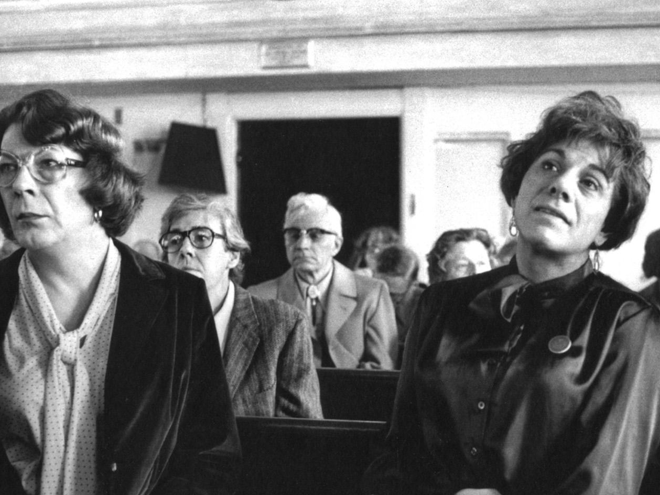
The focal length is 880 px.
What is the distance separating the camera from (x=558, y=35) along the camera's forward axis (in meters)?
4.43

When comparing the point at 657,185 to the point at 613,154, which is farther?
the point at 657,185

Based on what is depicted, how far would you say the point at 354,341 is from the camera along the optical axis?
3.08m

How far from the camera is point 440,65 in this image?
461 cm

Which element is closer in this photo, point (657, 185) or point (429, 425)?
point (429, 425)

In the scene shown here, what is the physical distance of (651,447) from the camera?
128 centimetres

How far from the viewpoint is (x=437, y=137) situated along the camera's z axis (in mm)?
4929

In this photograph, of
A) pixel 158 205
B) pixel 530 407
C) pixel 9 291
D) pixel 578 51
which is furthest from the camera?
pixel 158 205

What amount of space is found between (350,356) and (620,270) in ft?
7.20

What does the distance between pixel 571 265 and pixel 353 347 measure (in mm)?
1761

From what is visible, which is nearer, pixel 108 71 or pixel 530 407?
pixel 530 407

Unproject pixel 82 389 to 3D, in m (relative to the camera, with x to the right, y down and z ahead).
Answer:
(-0.39, 0.22, 1.41)

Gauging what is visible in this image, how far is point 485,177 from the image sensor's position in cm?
491

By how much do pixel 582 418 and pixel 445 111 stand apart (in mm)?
3811

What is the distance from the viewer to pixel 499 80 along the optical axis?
15.4ft

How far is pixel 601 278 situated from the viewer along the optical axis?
1.36 metres

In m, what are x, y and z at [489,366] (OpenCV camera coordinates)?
(0.24, 0.18, 1.32)

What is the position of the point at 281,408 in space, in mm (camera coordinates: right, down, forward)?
(-113, 381, 2076)

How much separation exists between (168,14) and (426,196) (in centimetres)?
171

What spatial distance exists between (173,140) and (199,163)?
0.63 ft

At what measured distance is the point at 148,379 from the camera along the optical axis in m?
1.40

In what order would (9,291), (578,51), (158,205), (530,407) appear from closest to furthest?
(530,407) < (9,291) < (578,51) < (158,205)

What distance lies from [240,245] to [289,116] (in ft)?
9.04
